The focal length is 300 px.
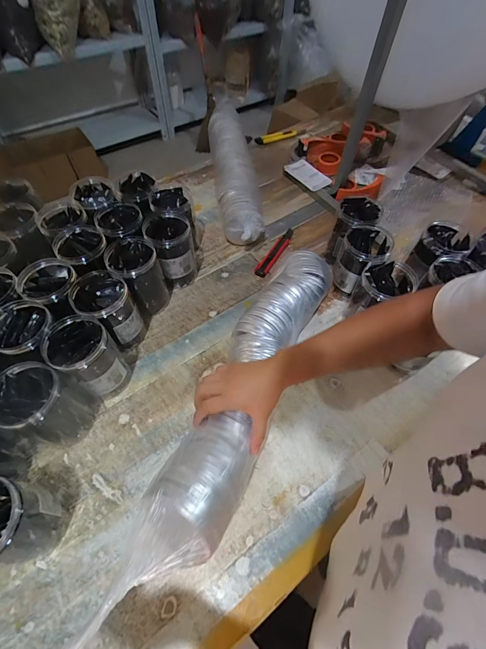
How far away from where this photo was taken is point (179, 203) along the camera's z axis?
0.67 metres

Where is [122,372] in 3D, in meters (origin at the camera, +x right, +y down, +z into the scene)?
(-0.218, 0.086, 0.551)

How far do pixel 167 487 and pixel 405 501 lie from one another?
0.786 ft

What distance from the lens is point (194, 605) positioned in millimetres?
417

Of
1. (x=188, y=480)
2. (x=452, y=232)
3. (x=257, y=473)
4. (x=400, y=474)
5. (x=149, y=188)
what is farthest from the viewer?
(x=149, y=188)

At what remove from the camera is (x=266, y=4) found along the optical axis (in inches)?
75.99

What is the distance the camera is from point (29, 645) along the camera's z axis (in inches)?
15.48

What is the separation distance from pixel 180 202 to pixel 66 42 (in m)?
1.75

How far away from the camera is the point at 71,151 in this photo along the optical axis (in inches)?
71.52

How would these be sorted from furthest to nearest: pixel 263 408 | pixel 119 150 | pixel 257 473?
pixel 119 150, pixel 257 473, pixel 263 408

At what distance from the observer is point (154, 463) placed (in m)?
0.51

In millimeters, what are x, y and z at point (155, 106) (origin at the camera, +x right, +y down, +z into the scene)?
(-616, -1532, 2143)

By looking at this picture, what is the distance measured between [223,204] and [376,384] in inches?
20.94

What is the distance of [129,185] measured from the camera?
0.69 m

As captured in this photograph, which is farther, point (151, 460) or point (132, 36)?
point (132, 36)

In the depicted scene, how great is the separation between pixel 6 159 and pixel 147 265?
1656 mm

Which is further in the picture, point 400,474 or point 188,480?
point 188,480

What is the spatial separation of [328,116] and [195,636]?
1.35m

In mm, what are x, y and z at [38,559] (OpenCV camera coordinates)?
(-295, 339, 440)

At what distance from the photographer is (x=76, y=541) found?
17.77 inches

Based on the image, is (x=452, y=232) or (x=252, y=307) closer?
(x=252, y=307)

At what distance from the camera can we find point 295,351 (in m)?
0.41

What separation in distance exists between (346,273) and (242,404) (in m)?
0.37
